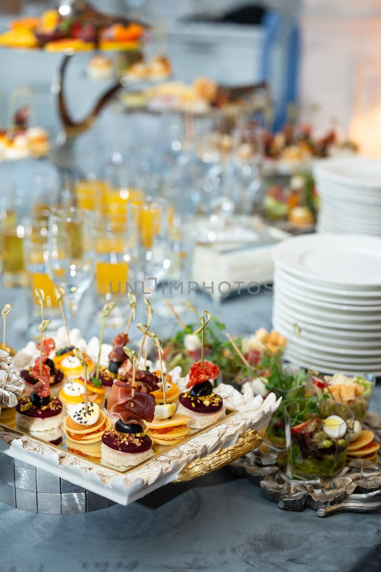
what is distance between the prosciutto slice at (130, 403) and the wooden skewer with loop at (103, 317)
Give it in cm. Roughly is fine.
approx 10 cm

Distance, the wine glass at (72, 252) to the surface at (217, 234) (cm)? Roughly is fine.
approx 26 cm

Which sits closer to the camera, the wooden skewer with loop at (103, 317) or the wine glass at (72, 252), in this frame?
That's the wooden skewer with loop.

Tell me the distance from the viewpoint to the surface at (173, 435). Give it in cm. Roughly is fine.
The depth is 104 cm.

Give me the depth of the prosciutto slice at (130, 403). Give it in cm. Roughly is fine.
100 cm.

